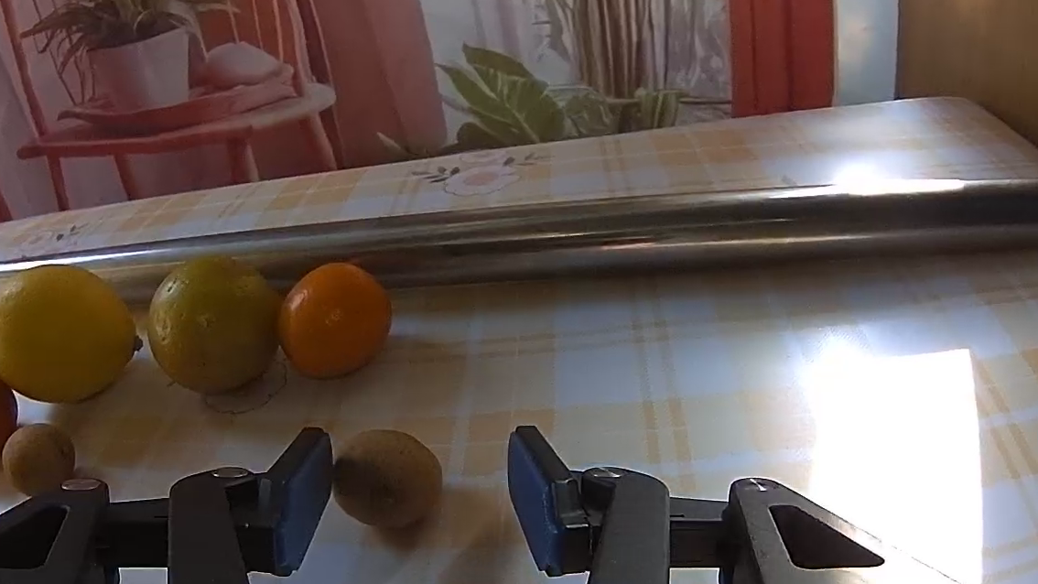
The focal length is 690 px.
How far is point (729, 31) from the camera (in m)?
0.55
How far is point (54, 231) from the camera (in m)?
0.42
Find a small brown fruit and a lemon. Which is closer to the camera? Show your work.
Small brown fruit: pixel (387, 473), depth ≈ 16.7 cm
Lemon: pixel (57, 329), depth ≈ 22.7 cm
Depths: 16.7 < 22.7
Closer to the camera: small brown fruit
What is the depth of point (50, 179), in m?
0.85
